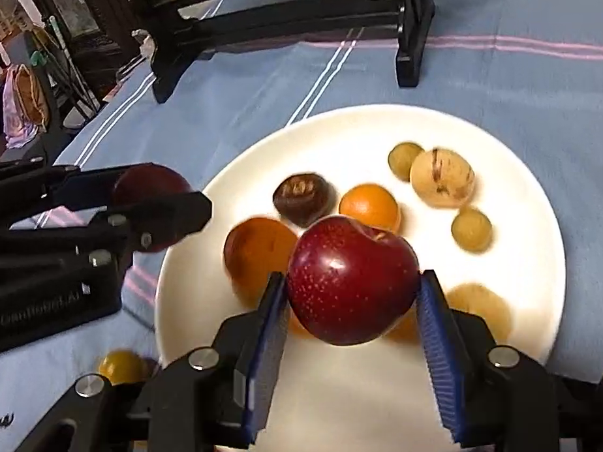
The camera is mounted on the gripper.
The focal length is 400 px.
Q: Which is closer: the red apple seen at column 352, row 280, the orange seen at column 373, row 206?
A: red apple
Q: open gripper how much for the red apple seen at column 352, row 280, in mm? Just the number.
A: 36
Q: Can you measure the orange seen at column 373, row 206 to the red apple seen at column 352, row 280, in mm? Just the number.
A: 136
